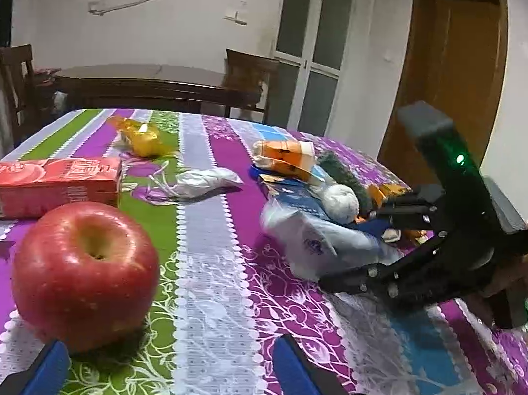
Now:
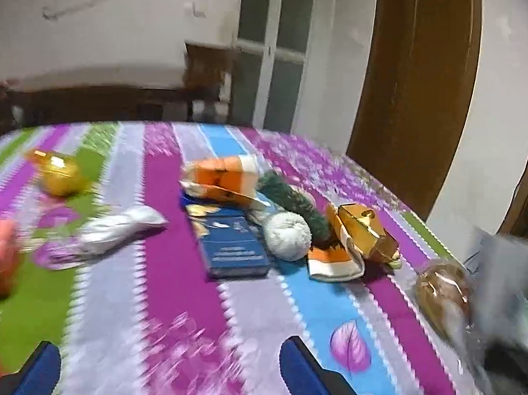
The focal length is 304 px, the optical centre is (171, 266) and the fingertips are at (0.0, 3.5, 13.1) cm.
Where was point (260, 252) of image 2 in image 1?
[320, 211]
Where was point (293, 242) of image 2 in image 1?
[347, 205]
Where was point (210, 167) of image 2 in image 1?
[275, 147]
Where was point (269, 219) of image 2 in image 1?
[325, 190]
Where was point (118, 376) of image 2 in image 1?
[225, 278]
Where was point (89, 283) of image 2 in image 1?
[185, 216]
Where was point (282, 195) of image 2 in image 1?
[337, 170]
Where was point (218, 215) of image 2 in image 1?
[284, 183]
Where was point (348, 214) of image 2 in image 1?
[388, 189]
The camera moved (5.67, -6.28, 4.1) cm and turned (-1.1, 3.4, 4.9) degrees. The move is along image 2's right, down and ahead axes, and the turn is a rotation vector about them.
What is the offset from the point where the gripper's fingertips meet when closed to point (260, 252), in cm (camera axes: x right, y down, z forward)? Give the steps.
Match in image 1: (320, 211)
Lens distortion: too large to triangulate
Depth ~ 25.0 cm
Right of the camera ~ 7.6 cm
Down from the camera ~ -1.2 cm
From the fingertips = (right, down, depth) - fingertips = (7.6, -1.2, 25.0) - (0.0, 3.5, 13.1) = (7.6, -4.7, 11.9) cm
Would closing now pinch that exact spot? no
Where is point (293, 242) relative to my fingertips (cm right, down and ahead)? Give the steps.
Match in image 1: (347, 205)
Lens distortion: too large to triangulate
Depth ~ 24.7 cm
Right of the camera ~ 10.6 cm
Down from the camera ~ -2.1 cm
From the fingertips = (right, down, depth) - fingertips = (10.6, -2.1, 24.7) - (0.0, 3.5, 13.1) = (10.6, -5.6, 11.6) cm
Would closing now pinch that exact spot? no
